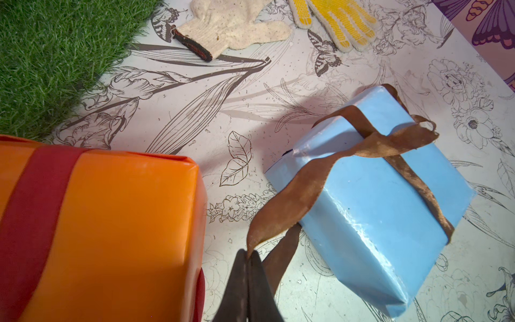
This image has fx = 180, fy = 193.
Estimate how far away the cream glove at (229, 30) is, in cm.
27.7
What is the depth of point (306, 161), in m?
0.143
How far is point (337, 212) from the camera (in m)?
0.137
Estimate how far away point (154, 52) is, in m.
0.243
